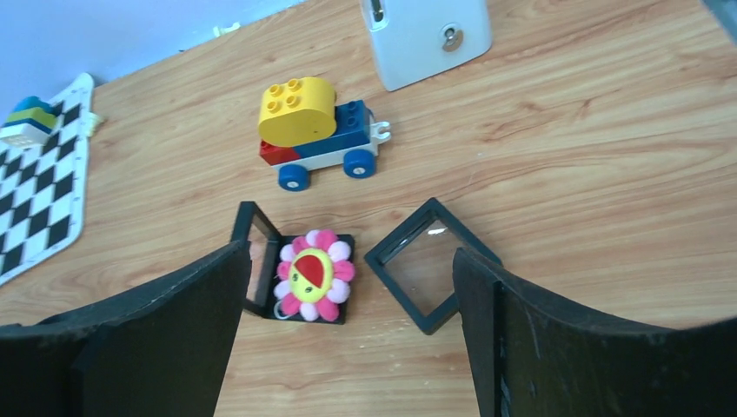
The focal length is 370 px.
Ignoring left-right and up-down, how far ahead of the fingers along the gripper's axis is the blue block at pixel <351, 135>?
Around 6.0 in
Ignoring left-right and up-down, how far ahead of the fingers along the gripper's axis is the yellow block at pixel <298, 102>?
Around 5.9 in
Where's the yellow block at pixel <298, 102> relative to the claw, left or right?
Left
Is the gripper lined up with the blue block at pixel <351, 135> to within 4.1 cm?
Nope
